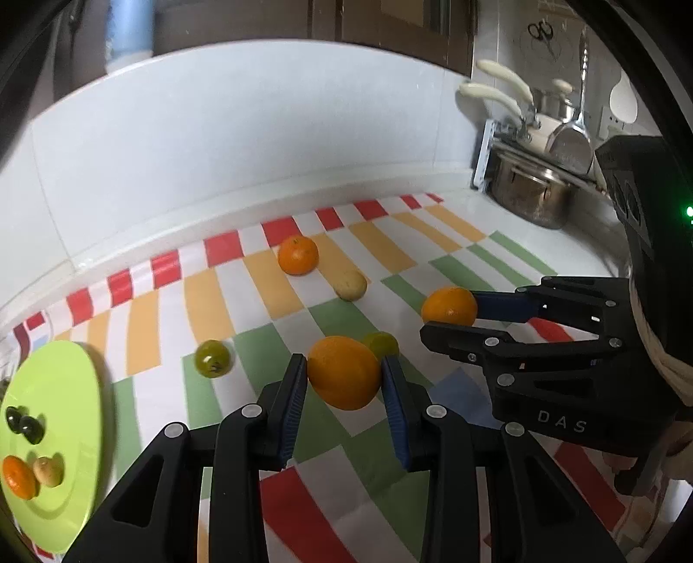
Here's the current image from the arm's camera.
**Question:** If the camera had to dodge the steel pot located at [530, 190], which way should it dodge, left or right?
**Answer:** left

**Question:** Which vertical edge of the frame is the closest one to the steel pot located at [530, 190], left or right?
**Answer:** right

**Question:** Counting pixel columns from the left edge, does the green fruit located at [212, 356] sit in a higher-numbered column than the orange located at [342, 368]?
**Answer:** no

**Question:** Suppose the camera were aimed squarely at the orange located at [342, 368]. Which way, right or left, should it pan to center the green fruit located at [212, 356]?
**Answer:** left

